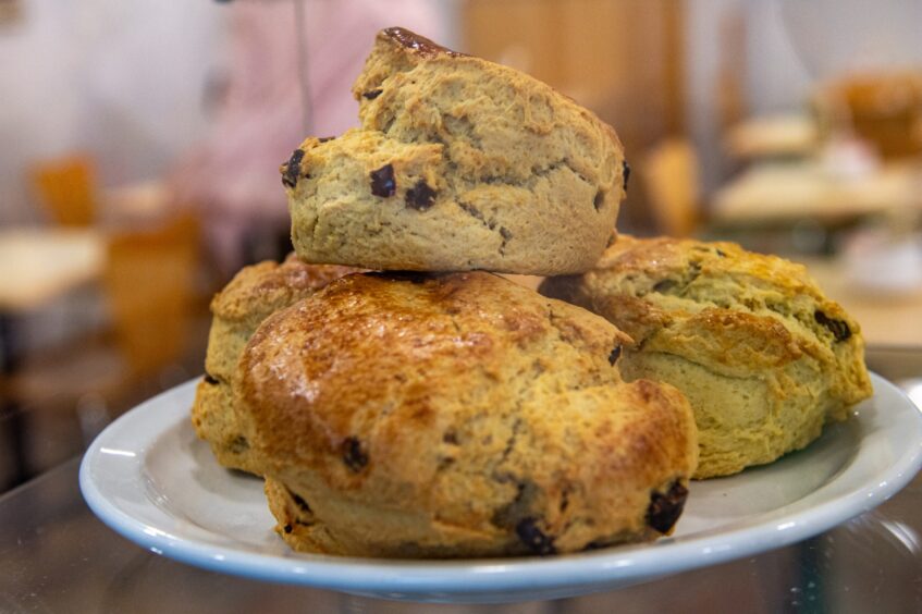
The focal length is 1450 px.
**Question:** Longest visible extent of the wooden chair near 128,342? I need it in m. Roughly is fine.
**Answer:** 0.8 meters

